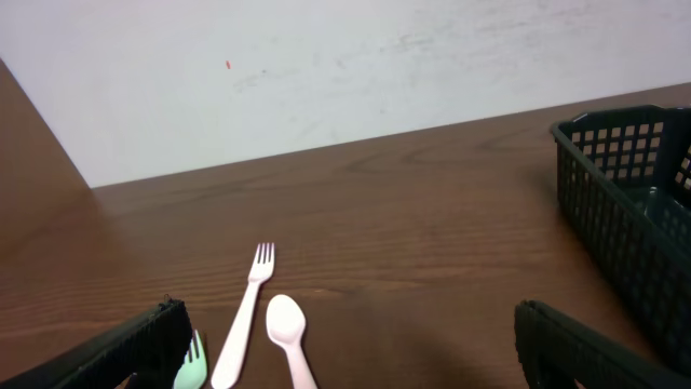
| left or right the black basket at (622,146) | Right |
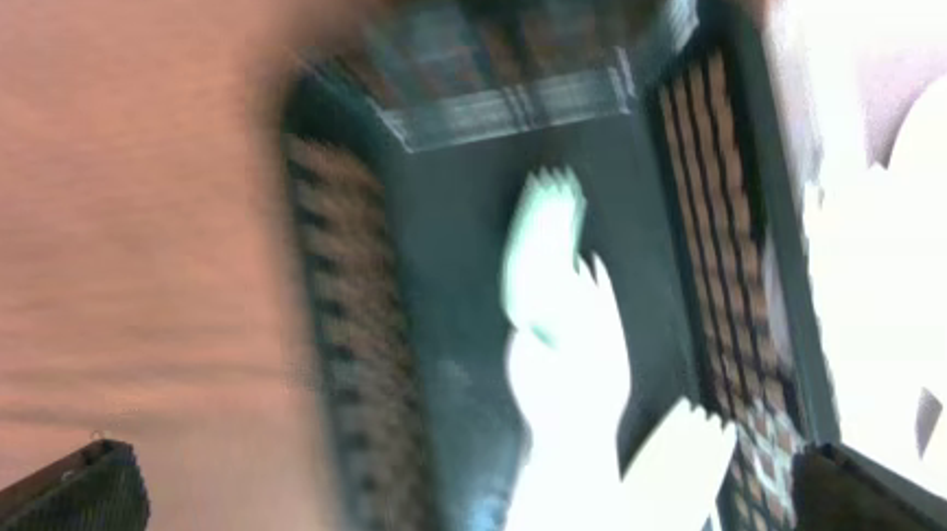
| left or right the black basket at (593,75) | Right |
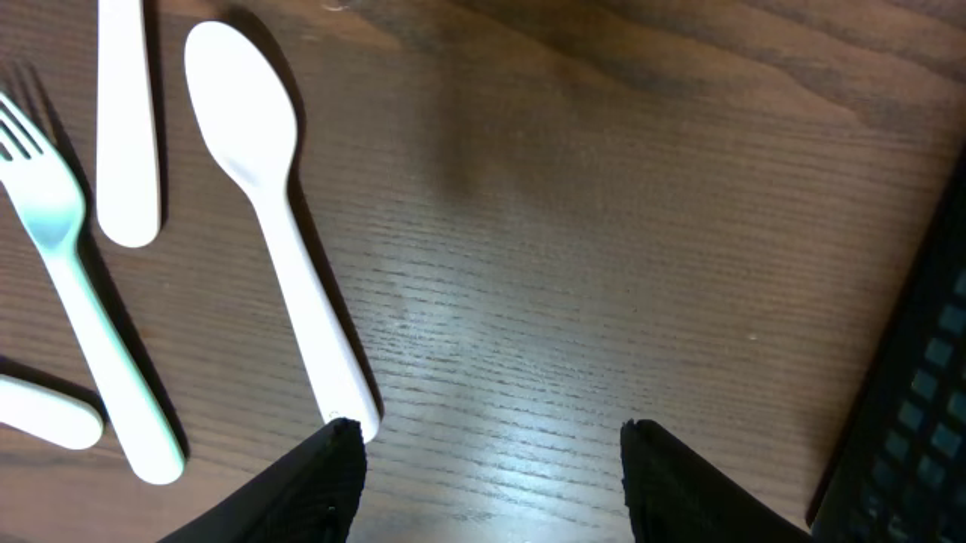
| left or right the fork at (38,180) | Left |
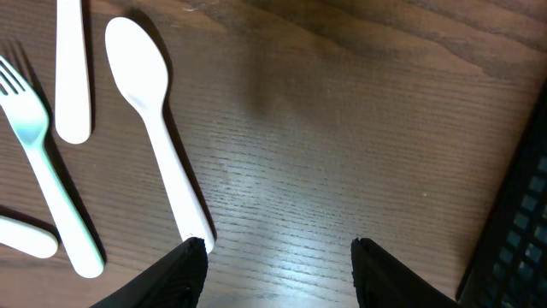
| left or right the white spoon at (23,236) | Left |
